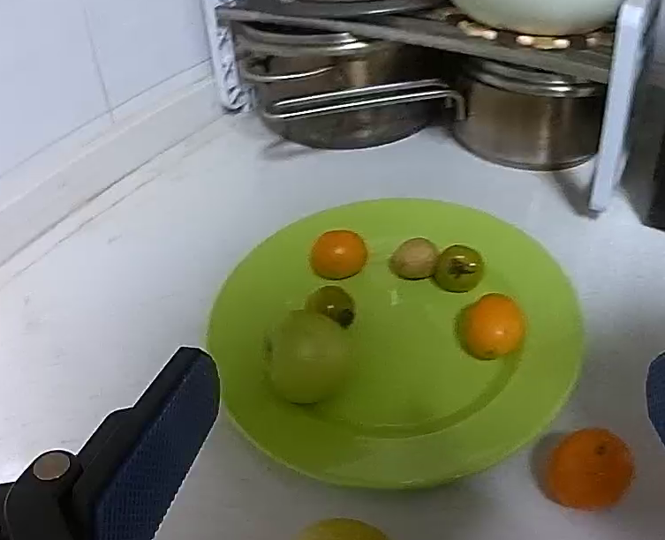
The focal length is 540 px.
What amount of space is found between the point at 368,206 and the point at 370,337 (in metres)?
0.111

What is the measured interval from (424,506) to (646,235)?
0.869ft

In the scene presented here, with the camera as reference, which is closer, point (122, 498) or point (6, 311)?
point (122, 498)

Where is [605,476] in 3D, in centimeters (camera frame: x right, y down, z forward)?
(11.6, 9.6, 20.9)

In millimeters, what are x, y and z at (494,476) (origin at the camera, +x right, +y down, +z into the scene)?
(76, 106, 251)

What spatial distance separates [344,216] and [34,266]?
270 millimetres

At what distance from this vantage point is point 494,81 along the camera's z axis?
394 millimetres

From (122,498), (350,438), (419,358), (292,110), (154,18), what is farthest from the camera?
(154,18)

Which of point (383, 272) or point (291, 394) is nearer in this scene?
point (291, 394)

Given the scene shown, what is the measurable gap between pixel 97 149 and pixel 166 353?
23.6cm

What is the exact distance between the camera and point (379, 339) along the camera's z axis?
322 millimetres

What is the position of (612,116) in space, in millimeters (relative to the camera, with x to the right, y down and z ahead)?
(180, -98, 309)

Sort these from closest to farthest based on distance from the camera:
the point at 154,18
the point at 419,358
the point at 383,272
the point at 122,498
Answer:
the point at 122,498 < the point at 419,358 < the point at 383,272 < the point at 154,18

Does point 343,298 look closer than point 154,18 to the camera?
Yes

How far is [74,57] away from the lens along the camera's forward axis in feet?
1.390

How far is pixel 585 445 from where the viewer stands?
0.719 ft

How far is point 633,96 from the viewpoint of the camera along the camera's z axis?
31.9 centimetres

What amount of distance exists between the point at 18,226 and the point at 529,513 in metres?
0.444

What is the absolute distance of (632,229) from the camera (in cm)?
36.6

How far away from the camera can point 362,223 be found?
15.26 inches

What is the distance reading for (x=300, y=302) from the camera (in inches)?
13.70

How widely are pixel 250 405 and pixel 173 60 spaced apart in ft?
1.244

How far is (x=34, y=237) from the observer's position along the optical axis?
0.444 meters
